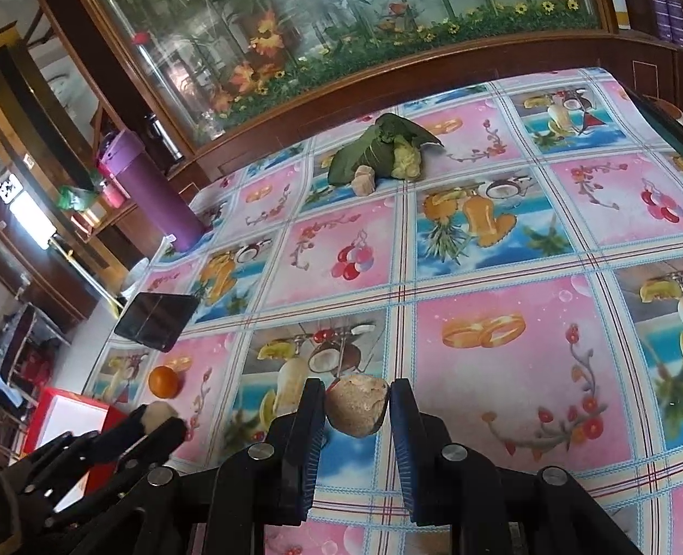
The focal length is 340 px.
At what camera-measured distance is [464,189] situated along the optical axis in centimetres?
30.1

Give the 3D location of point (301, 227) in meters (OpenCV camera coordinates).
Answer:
(-0.045, -0.058, 0.378)

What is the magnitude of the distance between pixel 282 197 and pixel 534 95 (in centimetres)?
37.6

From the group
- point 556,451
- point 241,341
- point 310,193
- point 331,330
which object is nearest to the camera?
point 556,451

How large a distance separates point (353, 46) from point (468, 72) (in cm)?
42.0

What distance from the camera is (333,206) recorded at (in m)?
0.381

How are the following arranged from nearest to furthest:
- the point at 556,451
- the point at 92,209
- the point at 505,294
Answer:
the point at 556,451
the point at 505,294
the point at 92,209

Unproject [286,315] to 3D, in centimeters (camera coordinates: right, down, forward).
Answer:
(-4.7, 3.2, 28.5)

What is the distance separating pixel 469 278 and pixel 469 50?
1041 millimetres

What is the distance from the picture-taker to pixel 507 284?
0.685 feet

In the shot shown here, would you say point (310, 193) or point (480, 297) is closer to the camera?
point (480, 297)

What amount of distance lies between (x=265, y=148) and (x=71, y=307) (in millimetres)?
3228

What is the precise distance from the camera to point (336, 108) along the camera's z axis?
111.4 cm

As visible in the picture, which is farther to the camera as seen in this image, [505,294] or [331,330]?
[331,330]

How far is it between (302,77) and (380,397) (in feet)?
4.264

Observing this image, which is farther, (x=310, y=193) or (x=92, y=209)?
(x=92, y=209)

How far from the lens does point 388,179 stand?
0.373 metres

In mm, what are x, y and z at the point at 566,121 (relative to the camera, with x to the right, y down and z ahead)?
(265, -194, 304)

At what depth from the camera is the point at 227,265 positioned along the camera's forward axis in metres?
0.400

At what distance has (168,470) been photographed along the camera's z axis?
6.4 centimetres

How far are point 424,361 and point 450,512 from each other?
0.145m

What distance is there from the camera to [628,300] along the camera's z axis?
6.14 inches

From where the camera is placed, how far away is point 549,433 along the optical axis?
0.135 meters
